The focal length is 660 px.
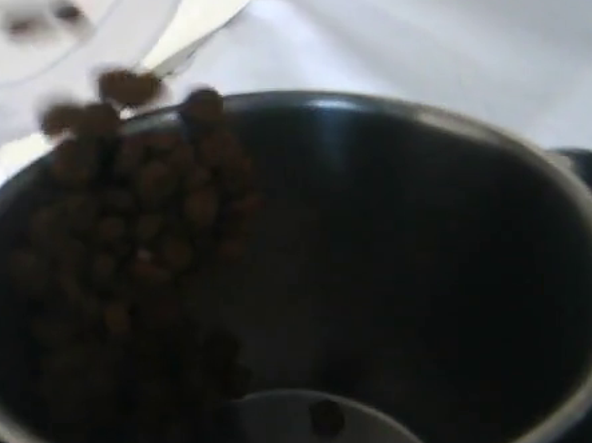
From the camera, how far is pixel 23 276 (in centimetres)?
10.1

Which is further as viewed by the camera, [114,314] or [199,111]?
[199,111]

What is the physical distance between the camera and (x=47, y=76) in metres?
0.134

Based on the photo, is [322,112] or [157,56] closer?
[322,112]

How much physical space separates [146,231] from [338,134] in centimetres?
4.4

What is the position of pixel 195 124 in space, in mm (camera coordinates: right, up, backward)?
(-19, 19, -126)

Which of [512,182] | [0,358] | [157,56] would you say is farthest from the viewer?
[157,56]

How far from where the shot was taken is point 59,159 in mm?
112

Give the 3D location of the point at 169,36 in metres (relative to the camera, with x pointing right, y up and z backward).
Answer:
(-0.095, 0.138, -0.491)

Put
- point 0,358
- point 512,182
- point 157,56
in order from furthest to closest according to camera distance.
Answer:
1. point 157,56
2. point 512,182
3. point 0,358

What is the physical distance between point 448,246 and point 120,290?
0.062m

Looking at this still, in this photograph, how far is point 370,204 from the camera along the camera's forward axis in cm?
13.4

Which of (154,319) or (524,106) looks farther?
(524,106)

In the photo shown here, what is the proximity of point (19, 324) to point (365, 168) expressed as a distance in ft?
0.230

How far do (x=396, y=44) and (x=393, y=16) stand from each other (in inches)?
1.04

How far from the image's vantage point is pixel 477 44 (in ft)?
1.727

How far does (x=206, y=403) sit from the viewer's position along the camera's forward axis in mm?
107

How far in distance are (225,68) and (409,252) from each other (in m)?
0.422

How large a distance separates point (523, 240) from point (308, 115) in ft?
0.155

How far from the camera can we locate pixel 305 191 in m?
0.136

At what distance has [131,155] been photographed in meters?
0.117

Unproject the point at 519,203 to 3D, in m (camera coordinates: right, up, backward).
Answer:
(0.038, 0.003, -0.114)

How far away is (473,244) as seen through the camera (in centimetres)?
12.3
